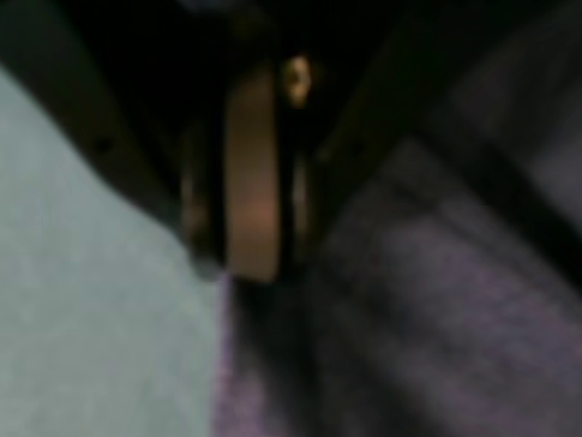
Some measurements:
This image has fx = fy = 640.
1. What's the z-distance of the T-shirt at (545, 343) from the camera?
153mm.
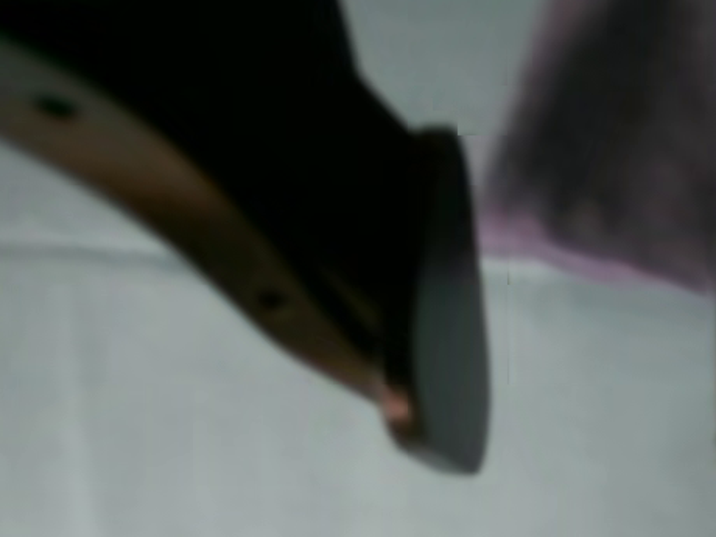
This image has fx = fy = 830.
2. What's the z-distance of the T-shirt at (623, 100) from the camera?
204mm.
